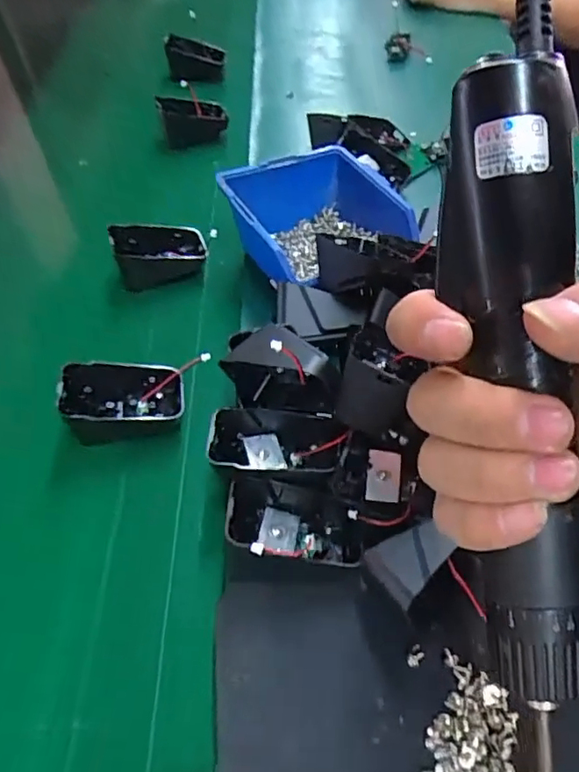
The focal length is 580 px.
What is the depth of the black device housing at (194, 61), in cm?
70.3
